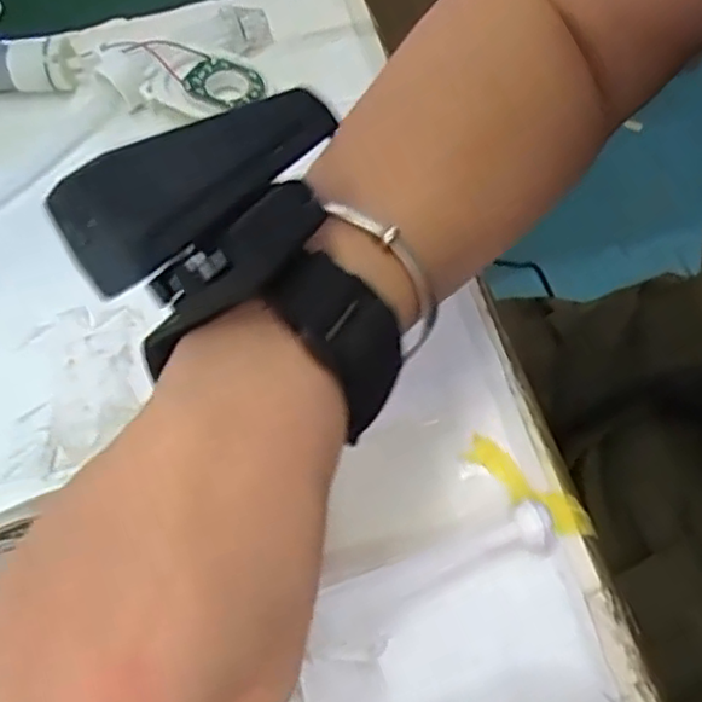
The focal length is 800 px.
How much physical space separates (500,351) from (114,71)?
23.7 cm

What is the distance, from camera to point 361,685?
25.1 centimetres

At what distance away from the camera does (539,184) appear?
273mm

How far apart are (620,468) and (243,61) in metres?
0.271

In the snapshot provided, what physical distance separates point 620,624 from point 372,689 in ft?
0.260

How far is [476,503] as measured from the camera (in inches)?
11.02

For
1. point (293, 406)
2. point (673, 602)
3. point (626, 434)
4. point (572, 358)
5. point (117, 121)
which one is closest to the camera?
point (293, 406)

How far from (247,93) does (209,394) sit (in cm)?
24.4

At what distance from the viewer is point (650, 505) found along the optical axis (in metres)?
0.344

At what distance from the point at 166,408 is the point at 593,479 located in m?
0.249

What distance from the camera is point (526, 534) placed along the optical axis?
0.859 feet

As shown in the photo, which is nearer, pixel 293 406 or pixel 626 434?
pixel 293 406

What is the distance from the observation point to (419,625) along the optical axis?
0.852 ft

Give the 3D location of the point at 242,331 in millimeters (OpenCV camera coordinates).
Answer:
(-26, -5, 194)

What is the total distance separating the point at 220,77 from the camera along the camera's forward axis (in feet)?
1.300

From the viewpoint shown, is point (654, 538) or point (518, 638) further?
point (654, 538)

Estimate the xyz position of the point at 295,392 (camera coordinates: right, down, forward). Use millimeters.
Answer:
(-13, 9, 190)

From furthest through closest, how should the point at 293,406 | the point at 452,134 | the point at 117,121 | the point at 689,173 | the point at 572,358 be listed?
the point at 689,173 → the point at 572,358 → the point at 117,121 → the point at 452,134 → the point at 293,406

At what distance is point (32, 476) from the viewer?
0.295 metres

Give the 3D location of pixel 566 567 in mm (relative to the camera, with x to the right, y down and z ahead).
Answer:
(69, 69, 266)

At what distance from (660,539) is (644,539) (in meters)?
0.010

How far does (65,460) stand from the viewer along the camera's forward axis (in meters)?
0.299

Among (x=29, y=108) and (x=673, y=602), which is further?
(x=29, y=108)
